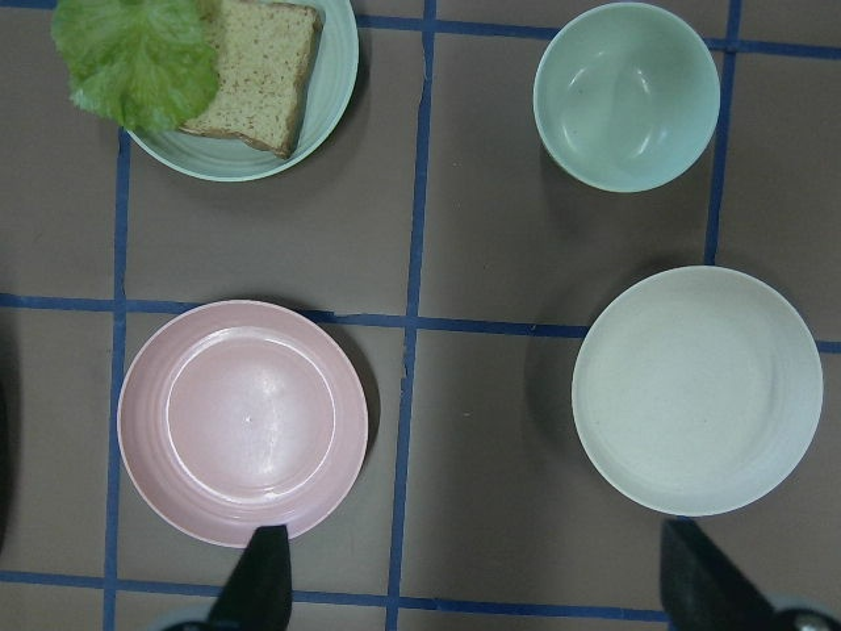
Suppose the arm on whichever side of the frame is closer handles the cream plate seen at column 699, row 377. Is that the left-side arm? No.
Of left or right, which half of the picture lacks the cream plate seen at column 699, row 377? Left.
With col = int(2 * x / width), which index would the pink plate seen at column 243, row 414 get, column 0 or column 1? Column 0.
